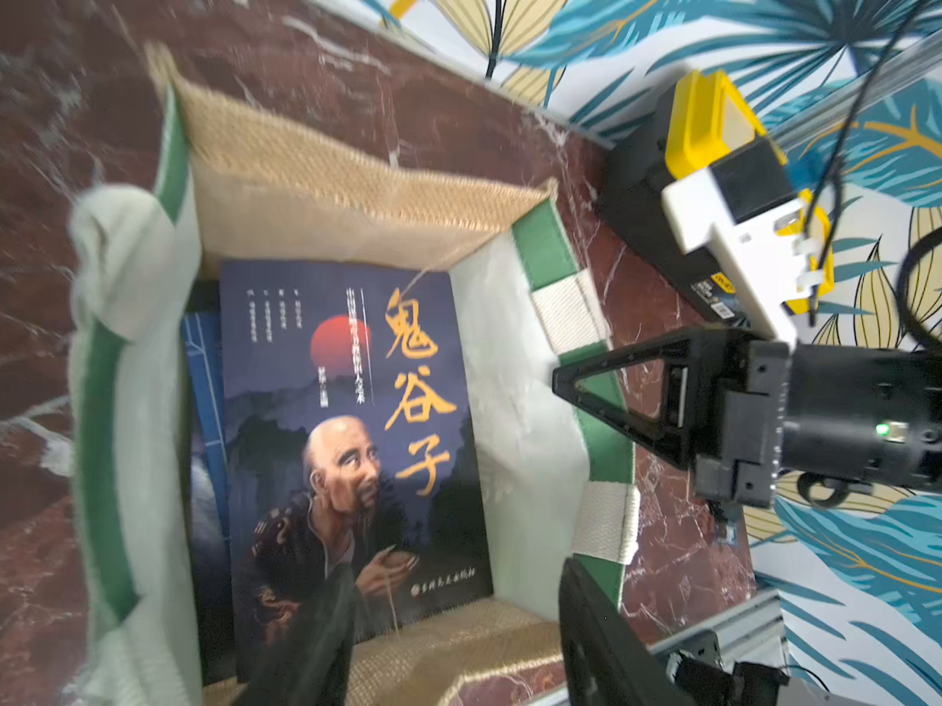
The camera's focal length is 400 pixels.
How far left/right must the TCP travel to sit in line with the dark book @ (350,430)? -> 2.5 inches left, roughly.
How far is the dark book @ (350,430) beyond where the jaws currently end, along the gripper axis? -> Around 5.1 inches forward.
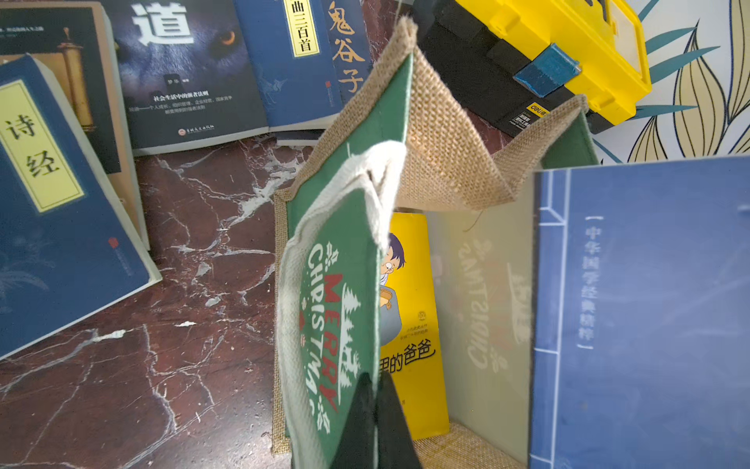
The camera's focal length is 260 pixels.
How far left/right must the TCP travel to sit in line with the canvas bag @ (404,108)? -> 0.5 inches right, roughly.
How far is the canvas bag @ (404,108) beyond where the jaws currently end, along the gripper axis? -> Around 2.1 inches forward.
